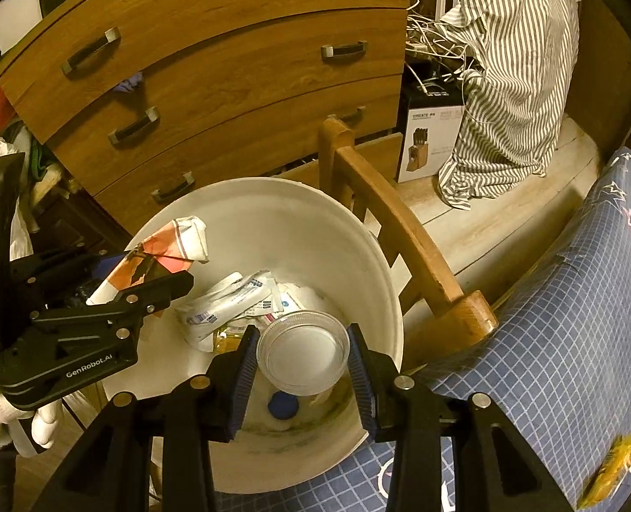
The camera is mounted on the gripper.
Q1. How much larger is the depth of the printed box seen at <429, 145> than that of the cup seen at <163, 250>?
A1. approximately 57.9 cm

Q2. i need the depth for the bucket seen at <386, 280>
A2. approximately 17.2 cm

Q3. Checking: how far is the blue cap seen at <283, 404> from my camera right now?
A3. approximately 26.9 cm

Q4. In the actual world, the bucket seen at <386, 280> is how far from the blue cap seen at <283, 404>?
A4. approximately 19.7 cm

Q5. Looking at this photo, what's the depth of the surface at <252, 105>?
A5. approximately 44.1 cm

